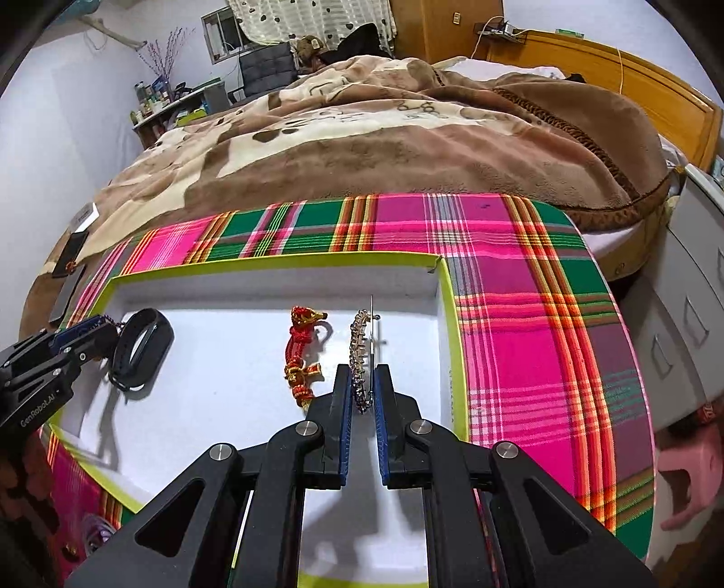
Input: Any idea how far the tray located at 448,316 is from the spot at pixel 331,411?
Output: 7.0 centimeters
Input: Quick one: depth of the tray located at 448,316?
Output: 12.4 centimeters
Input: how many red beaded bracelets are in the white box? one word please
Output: one
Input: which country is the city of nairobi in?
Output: nairobi is in kenya.
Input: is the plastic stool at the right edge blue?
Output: no, it's pink
Input: Depth-wise, the spot at pixel 247,281 or the spot at pixel 373,79: which comes first?
Output: The spot at pixel 247,281
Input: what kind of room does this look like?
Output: it looks like a bedroom, with a bed behind a table covered in a plaid cloth.
